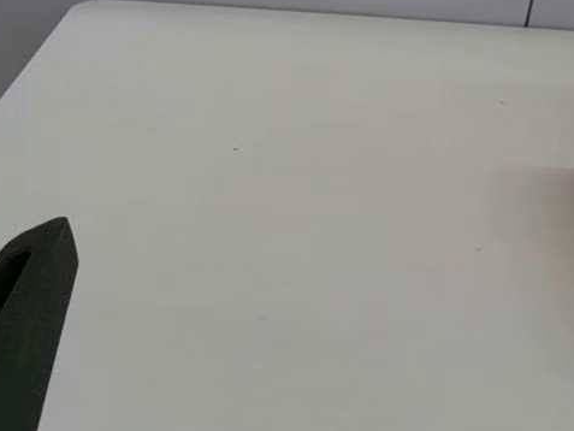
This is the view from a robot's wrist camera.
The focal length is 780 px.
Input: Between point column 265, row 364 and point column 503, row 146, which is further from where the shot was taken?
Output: point column 503, row 146
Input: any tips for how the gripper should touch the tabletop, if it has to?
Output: gently, without pressing or scraping
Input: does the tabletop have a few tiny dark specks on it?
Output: yes, there are a few tiny dark specks on it.
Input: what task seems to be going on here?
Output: unclear, just facing a bare tabletop
